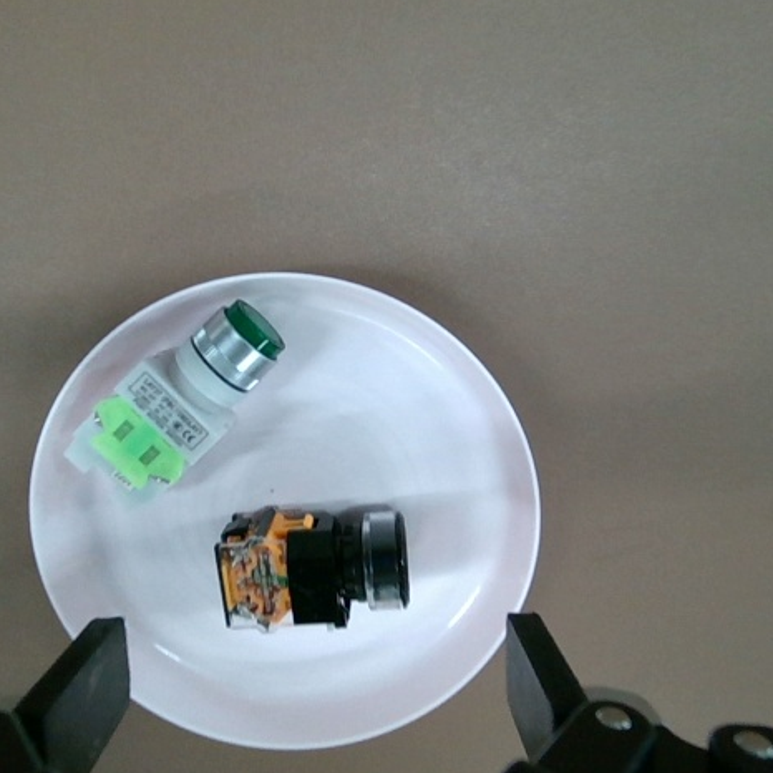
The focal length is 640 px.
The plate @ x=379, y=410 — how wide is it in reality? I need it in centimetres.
About 18 centimetres across.
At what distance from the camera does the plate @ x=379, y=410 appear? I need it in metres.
I'd estimate 0.24 metres.
